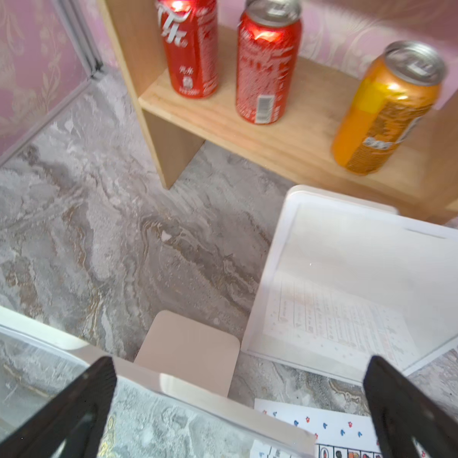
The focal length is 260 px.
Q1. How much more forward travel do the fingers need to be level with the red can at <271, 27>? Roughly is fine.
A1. 22 centimetres

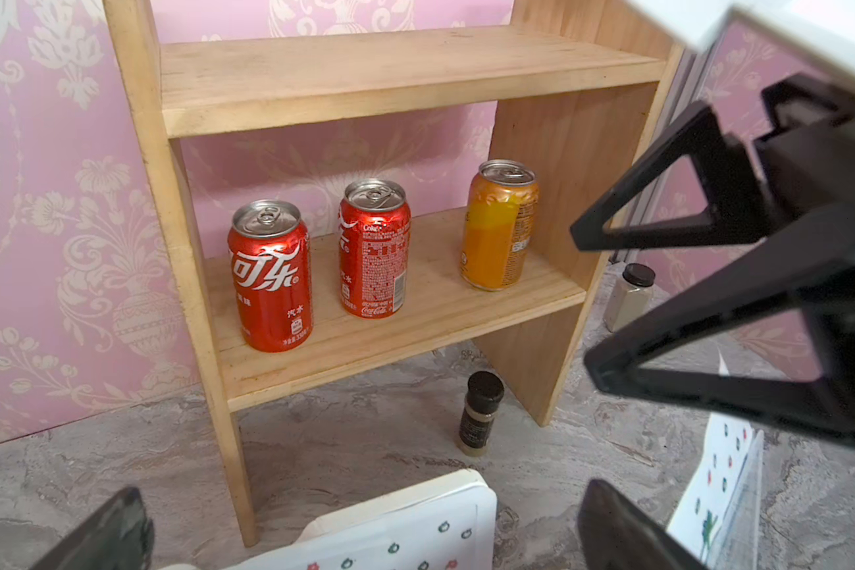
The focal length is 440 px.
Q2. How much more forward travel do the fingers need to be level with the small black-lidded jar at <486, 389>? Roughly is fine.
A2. 32 centimetres

